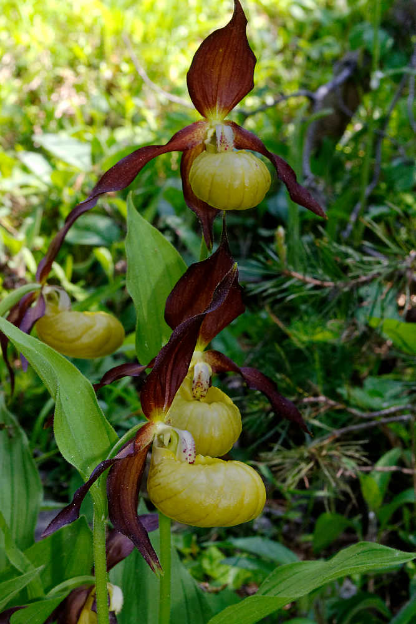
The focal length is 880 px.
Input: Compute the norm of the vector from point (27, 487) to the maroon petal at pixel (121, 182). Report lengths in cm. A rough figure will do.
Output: 11
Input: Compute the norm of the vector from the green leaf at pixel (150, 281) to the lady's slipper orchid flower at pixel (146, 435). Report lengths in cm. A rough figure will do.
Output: 5
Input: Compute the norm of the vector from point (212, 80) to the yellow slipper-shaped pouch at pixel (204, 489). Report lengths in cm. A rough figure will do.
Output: 13
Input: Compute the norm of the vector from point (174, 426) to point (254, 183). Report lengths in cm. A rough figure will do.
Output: 8
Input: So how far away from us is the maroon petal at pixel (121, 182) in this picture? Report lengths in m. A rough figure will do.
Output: 0.27
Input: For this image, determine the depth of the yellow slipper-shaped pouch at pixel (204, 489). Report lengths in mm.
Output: 239
